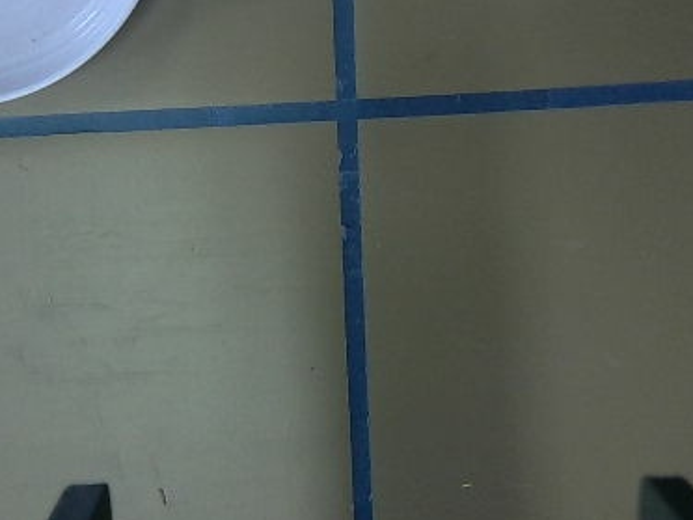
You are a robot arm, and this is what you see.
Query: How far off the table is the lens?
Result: 0.417 metres.
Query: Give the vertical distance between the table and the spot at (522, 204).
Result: 0.000 metres.
